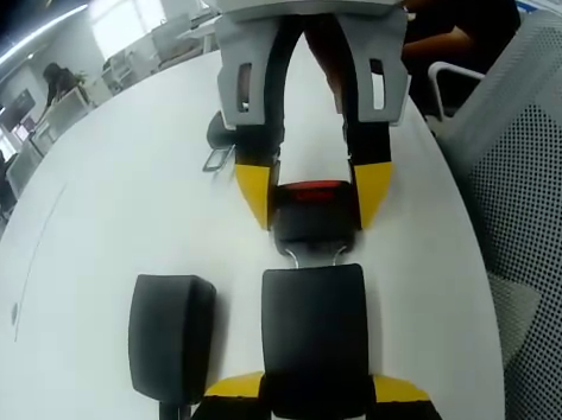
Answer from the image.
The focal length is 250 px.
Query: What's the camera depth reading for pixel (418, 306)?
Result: It's roughly 12.0 centimeters from the lens.
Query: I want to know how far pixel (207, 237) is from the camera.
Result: About 18.1 centimeters.
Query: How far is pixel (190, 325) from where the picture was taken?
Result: 11.7 centimeters from the camera.
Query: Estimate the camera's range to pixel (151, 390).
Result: It's 9.9 centimeters away.
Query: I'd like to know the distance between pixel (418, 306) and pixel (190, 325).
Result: 12.8 centimeters
